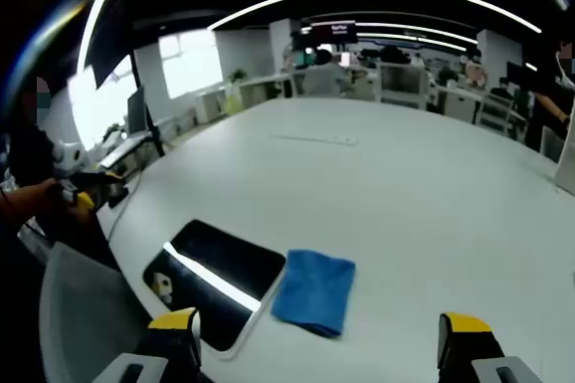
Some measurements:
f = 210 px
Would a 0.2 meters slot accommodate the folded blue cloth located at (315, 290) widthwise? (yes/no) yes
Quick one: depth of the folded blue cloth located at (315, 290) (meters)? 0.234
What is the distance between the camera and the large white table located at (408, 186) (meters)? 0.379
